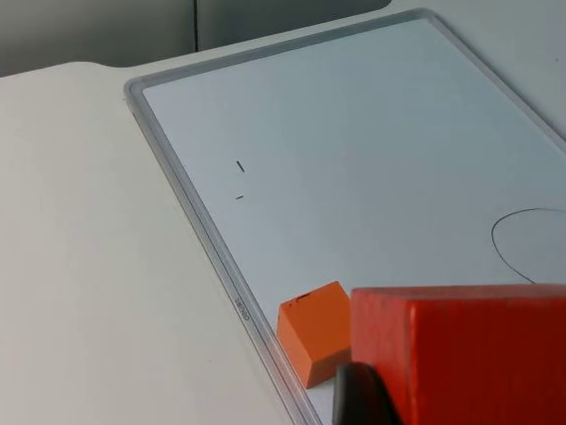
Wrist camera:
1. The spot at (245,166) is how far from the camera?
Options: 21.2cm | 35.1cm | 58.0cm
58.0cm
2. Which is closer to the camera if you compare the spot at (276,231) and the spot at (383,298)?
Options: the spot at (383,298) | the spot at (276,231)
the spot at (383,298)
3. Estimate how far the spot at (132,140) lies from the spot at (276,231) in the physical scene.
Options: 35.6cm | 17.4cm | 72.7cm | 8.5cm
17.4cm
4. Kindly provide the distance between the spot at (558,158) and the spot at (245,166).
Options: 31.7cm | 19.4cm | 51.8cm | 84.6cm
31.7cm
5. Give me the range from the camera to the spot at (558,158).
Options: 31.3cm | 249.3cm | 124.8cm | 62.5cm
62.5cm
6. How much distance separates the camera from the spot at (132,140)?
Options: 27.9cm | 6.1cm | 59.5cm | 13.1cm
59.5cm
7. How far would I have to move to get from the spot at (417,88) to the spot at (203,80) in a straight line?
Options: 23.2cm | 36.7cm
23.2cm
8. How far into the scene is the spot at (203,80), counting from the camera?
Options: 65.3cm | 103.7cm | 262.0cm | 164.8cm
65.3cm
